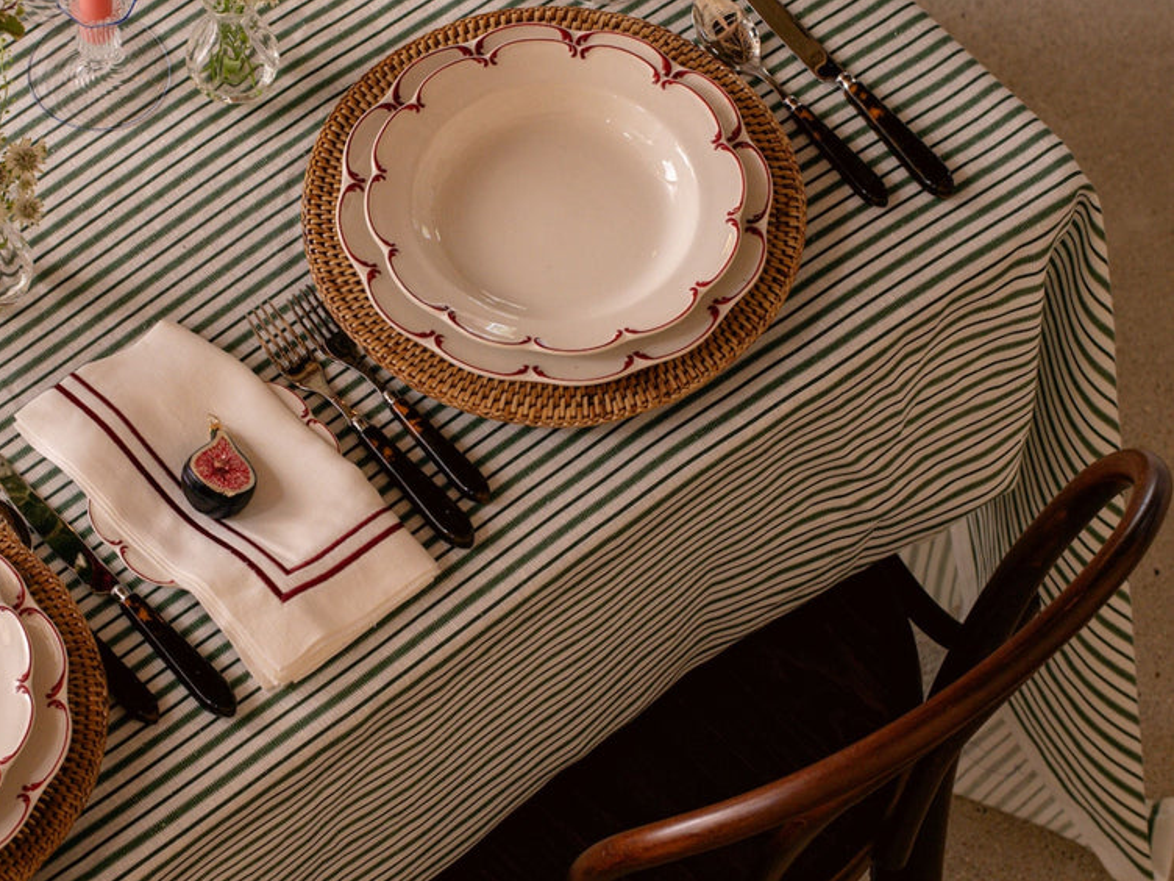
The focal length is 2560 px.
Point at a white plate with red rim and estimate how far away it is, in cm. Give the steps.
Pixel: (528, 356)
Edge pixels: (336, 222), (765, 249)
Apparent size = sqrt((765 - 336)^2 + (249 - 222)^2) = 430 px
True size ≈ 28.3 cm
Depth = focal length * true size / apparent size = 2560 * 28.3 / 430 = 168.5 cm
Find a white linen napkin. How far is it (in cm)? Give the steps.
Pixel: (259, 550)
Edge pixels: (74, 370), (375, 620)
Apparent size = sqrt((375 - 74)^2 + (620 - 370)^2) = 391 px
True size ≈ 25.0 cm
Depth = focal length * true size / apparent size = 2560 * 25.0 / 391 = 163.7 cm
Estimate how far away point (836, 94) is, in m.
1.822
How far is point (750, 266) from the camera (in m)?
1.704
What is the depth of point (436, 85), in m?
1.761
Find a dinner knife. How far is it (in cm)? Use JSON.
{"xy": [114, 589], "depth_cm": 163.0}
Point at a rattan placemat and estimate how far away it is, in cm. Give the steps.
Pixel: (539, 391)
Edge pixels: (305, 242), (798, 261)
Apparent size = sqrt((798 - 305)^2 + (261 - 242)^2) = 493 px
True size ≈ 32.8 cm
Depth = focal length * true size / apparent size = 2560 * 32.8 / 493 = 170.3 cm
